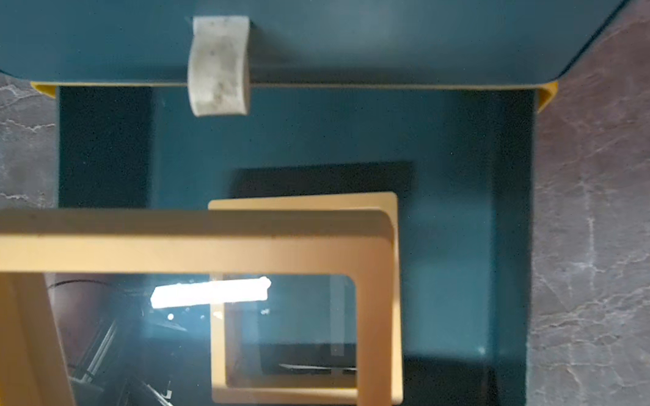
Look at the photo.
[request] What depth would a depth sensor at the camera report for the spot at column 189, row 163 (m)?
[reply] 0.231
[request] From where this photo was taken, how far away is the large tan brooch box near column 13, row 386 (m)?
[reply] 0.095
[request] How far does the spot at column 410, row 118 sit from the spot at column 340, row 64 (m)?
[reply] 0.090
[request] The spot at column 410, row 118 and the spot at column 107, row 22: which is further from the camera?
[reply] spot at column 410, row 118
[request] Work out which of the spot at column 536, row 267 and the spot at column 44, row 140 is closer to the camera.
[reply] spot at column 536, row 267
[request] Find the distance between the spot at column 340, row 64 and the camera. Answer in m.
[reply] 0.125
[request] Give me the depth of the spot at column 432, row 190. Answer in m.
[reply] 0.201
